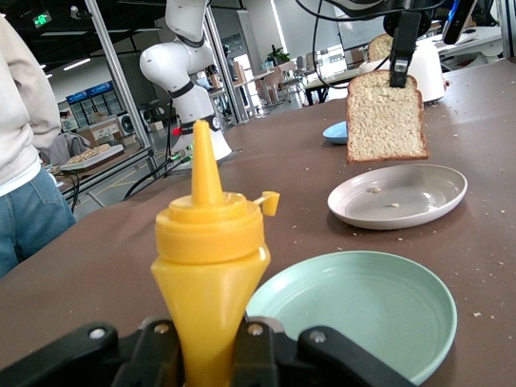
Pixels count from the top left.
I'm about to grab the toast at 385,115. How wide is it?
9.9 cm
If I'm looking through this camera, how far away is the toast at 385,115?
50.6 cm
Is the yellow squeeze bottle farther from the camera than the green plate at 382,299, or is it the other way around?
the green plate
If I'm looking through this camera, how far away is the blue plate at 335,133?
101.8 cm
